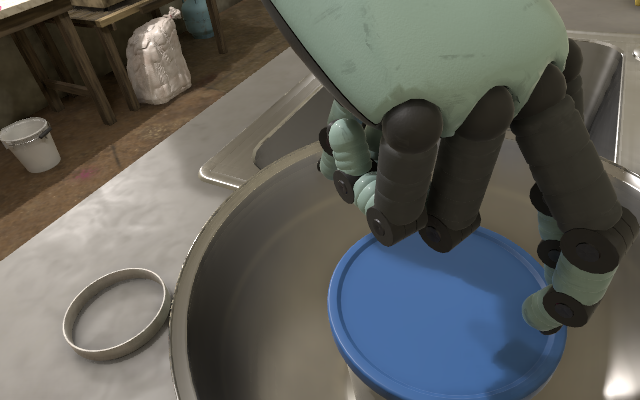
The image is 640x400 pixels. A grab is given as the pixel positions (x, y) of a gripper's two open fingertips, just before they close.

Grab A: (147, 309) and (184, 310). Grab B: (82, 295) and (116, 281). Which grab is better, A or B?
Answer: A

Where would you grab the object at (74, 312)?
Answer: [[64, 349], [169, 281]]

